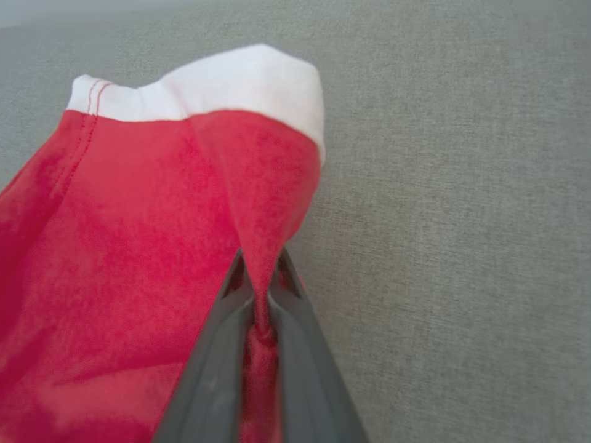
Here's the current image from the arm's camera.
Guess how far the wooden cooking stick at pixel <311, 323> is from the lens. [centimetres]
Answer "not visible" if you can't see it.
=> not visible
Kindly provide the distance between the garment at pixel <124, 245> and point <346, 259>. [centimetres]
Answer "not visible" if you can't see it.
=> 12.0
I want to know how far point <321, 27> is from point <416, 184>. [centimetres]
=> 12.9
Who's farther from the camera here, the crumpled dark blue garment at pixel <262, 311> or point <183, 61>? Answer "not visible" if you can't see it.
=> not visible
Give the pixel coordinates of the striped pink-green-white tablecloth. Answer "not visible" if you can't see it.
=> not visible
